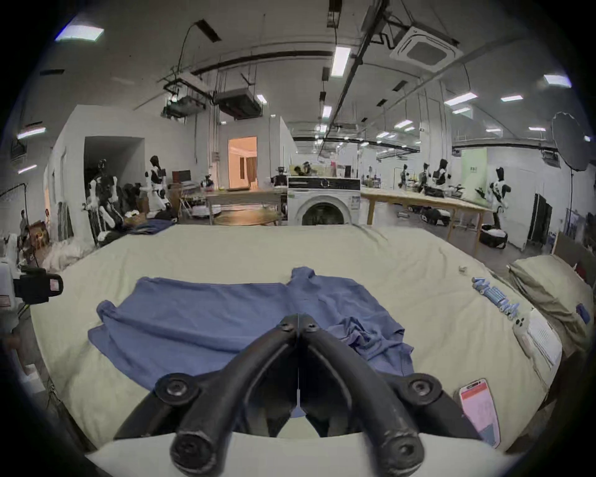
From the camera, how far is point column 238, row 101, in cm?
397.9

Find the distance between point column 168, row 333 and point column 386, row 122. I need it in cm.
951.6

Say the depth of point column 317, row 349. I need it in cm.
7.9

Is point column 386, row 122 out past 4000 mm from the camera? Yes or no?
yes

